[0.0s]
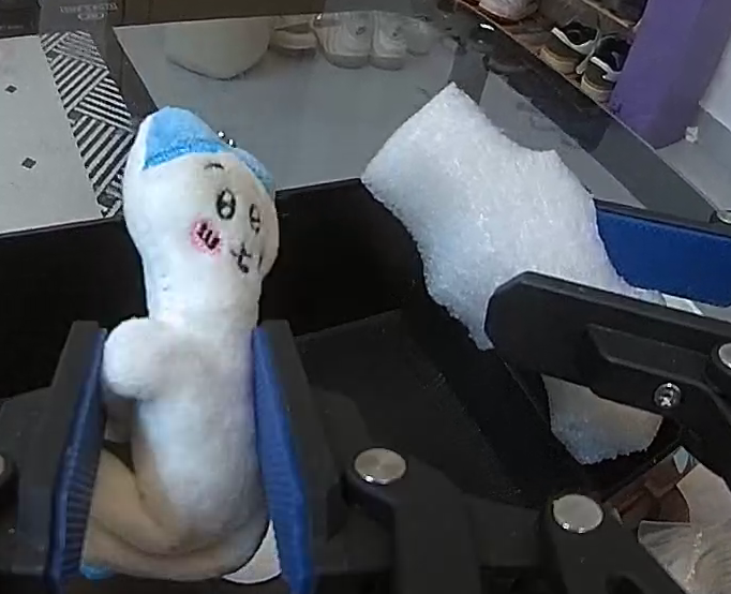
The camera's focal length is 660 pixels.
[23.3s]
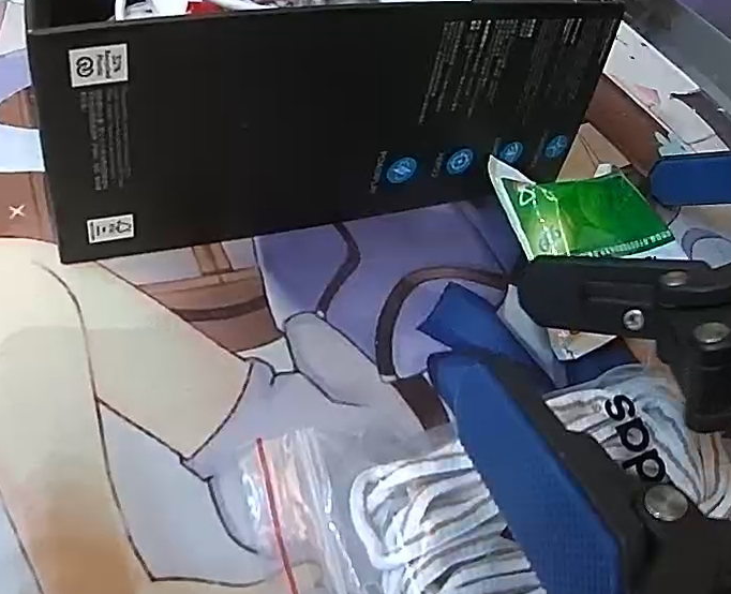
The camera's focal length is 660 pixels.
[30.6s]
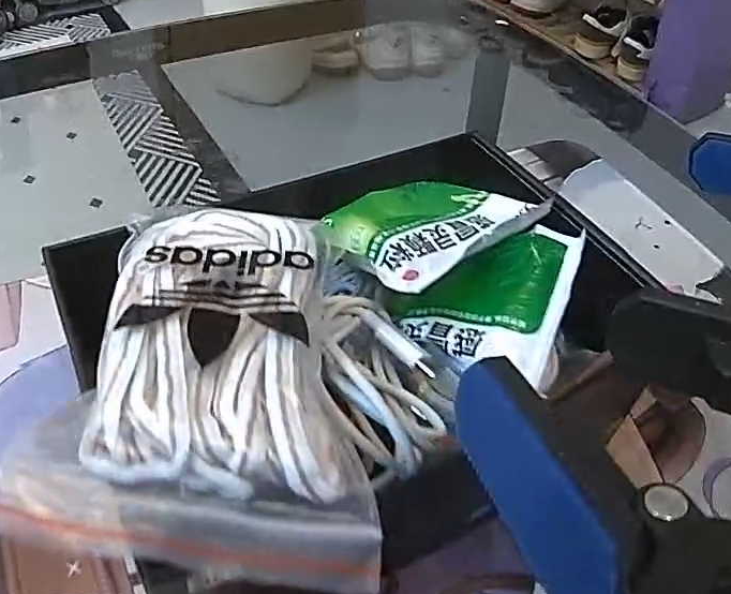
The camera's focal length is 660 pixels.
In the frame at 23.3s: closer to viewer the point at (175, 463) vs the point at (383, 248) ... the point at (175, 463)
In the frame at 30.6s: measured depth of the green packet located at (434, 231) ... 21.5 cm
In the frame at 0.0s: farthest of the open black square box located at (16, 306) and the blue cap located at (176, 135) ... the open black square box
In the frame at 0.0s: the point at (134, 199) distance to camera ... 11.8 cm
